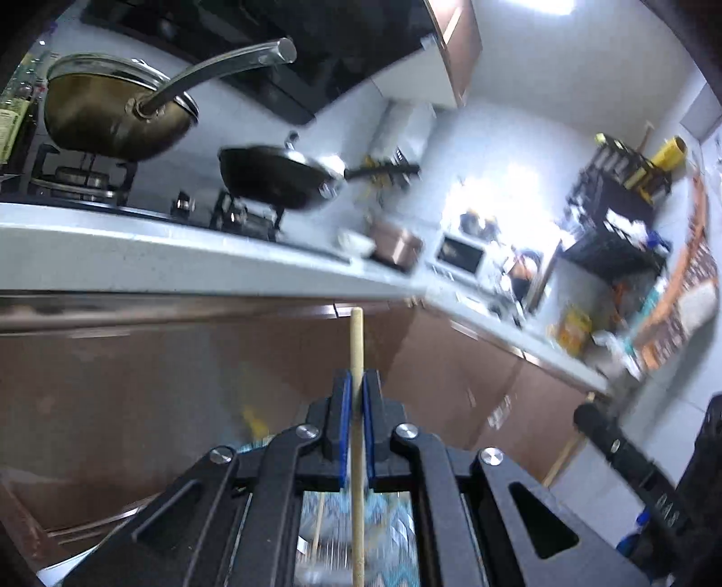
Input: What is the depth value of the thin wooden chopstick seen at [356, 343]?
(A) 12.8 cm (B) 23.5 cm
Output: A
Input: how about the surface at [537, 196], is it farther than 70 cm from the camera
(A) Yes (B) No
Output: A
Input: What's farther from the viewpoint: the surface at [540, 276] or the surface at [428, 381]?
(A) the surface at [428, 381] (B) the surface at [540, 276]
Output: B
